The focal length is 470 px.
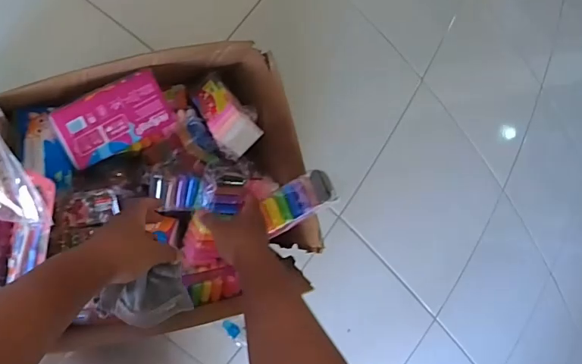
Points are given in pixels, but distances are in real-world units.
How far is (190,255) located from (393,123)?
561 mm

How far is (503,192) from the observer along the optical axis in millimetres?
1222

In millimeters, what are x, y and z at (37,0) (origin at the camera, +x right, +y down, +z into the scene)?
(-434, -342, 710)

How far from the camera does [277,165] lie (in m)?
0.745

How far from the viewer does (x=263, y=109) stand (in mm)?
725

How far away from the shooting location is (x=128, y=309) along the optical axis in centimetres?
46.8

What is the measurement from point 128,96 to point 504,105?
106.5cm

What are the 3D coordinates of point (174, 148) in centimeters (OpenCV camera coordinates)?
(-17.2, -5.0, 67.2)

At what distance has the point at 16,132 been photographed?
59.9 centimetres

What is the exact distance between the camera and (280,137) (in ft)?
2.358

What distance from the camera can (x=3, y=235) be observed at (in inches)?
22.32

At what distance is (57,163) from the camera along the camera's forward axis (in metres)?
0.617

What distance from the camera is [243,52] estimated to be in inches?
27.35

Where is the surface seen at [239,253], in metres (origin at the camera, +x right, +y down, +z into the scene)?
(-0.061, 0.085, 0.552)
